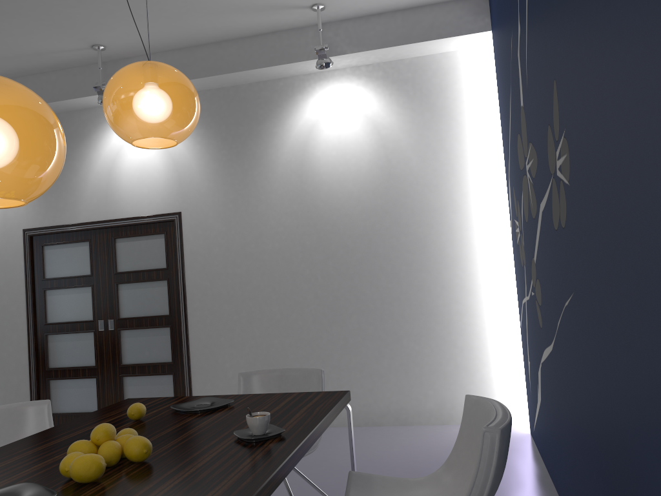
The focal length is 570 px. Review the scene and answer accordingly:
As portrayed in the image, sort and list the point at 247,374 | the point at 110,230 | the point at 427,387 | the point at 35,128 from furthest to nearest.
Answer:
the point at 110,230 → the point at 427,387 → the point at 247,374 → the point at 35,128

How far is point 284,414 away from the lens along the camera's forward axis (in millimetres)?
2208

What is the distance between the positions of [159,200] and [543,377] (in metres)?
3.81

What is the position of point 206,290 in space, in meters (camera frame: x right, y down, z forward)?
(-1.16, 0.40, 5.38)

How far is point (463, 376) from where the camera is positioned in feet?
15.9

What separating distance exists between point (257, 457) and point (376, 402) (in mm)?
3449

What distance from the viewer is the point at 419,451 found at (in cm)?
418

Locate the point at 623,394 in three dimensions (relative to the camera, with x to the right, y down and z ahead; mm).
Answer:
(853, 426, 1668)

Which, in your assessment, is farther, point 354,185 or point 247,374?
point 354,185

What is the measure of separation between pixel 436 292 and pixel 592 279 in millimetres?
3010

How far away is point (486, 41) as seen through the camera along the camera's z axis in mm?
4819

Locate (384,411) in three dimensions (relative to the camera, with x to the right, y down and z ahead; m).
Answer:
(0.47, 1.42, 4.98)

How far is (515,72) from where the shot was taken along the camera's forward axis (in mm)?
3405

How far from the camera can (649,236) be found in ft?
4.33

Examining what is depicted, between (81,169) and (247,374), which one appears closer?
(247,374)

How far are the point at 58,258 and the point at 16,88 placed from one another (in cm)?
494

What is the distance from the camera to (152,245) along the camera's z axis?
5.57m

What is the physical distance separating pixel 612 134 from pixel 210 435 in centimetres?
158

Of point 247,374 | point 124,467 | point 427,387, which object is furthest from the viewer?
point 427,387

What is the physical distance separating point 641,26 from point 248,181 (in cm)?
434

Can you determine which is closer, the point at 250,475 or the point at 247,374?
the point at 250,475

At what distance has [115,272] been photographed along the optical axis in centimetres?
561

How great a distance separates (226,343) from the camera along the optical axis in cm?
532
